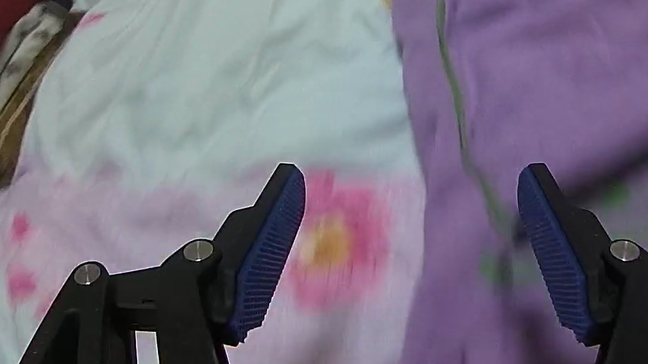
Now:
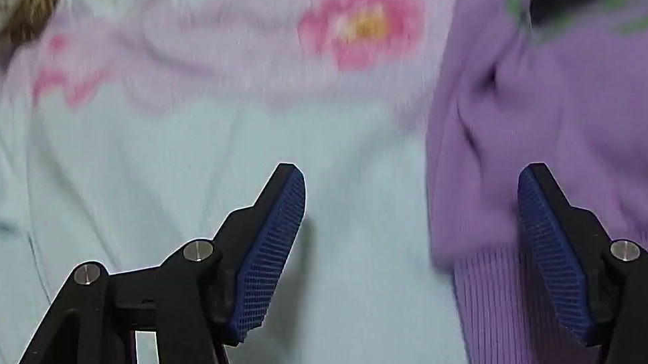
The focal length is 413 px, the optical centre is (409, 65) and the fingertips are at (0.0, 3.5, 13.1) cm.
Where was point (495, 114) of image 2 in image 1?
out of view
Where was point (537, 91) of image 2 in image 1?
out of view
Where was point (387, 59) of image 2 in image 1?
[350, 296]
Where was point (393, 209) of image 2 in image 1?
out of view
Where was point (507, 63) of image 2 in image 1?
[478, 348]
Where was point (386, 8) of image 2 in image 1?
[347, 219]
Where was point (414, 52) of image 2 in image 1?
[379, 286]
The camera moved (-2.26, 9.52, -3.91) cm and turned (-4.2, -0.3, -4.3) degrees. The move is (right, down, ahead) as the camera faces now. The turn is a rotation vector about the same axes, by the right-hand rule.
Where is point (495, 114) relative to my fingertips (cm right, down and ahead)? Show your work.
Match in image 1: out of view, so can't triangulate
Depth ≈ 15.8 cm
Right of the camera = (x - centre x) * depth / focal length = (495 - 409) * 15.8 / 413 = 3.3 cm
Down from the camera = (y - centre y) * depth / focal length = (114 - 65) * 15.8 / 413 = 1.9 cm
Offset = (right, down, depth) - fingertips = (3.3, 1.9, 15.8) - (0.0, 3.5, 13.1) = (3.3, -1.6, 2.7) cm
Between the fingers? no
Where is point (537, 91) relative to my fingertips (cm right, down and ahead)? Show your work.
Match in image 1: out of view, so can't triangulate
Depth ≈ 16.0 cm
Right of the camera = (x - centre x) * depth / focal length = (537 - 409) * 16.0 / 413 = 5.0 cm
Down from the camera = (y - centre y) * depth / focal length = (91 - 65) * 16.0 / 413 = 1.0 cm
Offset = (right, down, depth) - fingertips = (5.0, 1.0, 16.0) - (0.0, 3.5, 13.1) = (5.0, -2.5, 2.9) cm
Between the fingers? no
